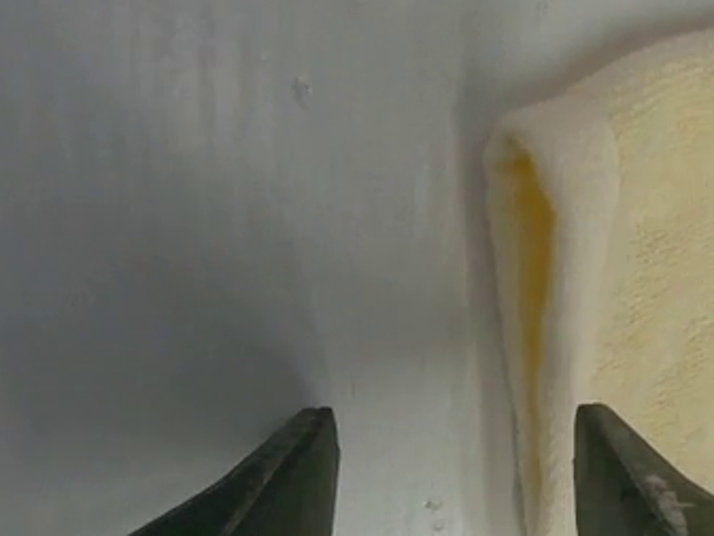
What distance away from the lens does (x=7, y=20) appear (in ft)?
0.37

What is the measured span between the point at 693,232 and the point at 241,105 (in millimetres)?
94

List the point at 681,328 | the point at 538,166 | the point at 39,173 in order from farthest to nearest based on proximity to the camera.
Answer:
the point at 681,328 → the point at 538,166 → the point at 39,173

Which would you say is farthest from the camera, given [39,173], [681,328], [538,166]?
[681,328]

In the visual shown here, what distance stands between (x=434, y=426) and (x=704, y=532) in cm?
7.8

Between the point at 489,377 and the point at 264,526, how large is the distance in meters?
0.08

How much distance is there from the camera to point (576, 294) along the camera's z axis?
0.16 meters

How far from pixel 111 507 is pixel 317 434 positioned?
0.03 metres

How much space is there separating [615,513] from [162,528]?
0.05 metres

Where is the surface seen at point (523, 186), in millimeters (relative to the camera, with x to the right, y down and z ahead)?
(28, -13, 150)

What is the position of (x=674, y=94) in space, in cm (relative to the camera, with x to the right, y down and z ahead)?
(5.8, -3.1, 16.2)

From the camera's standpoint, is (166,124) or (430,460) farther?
(430,460)

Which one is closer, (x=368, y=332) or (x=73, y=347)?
(x=73, y=347)

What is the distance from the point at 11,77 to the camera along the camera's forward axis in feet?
0.38

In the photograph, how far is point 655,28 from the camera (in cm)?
15.9

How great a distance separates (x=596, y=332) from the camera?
6.65 inches

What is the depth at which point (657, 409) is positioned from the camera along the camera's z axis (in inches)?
7.31

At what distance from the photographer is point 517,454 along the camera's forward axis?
17.4cm

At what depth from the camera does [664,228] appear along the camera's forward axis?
0.17 meters

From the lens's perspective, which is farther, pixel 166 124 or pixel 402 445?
pixel 402 445

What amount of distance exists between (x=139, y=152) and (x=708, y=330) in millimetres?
122

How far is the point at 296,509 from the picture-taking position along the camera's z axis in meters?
0.11

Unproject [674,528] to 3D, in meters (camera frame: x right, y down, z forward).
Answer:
(0.032, 0.026, 0.088)
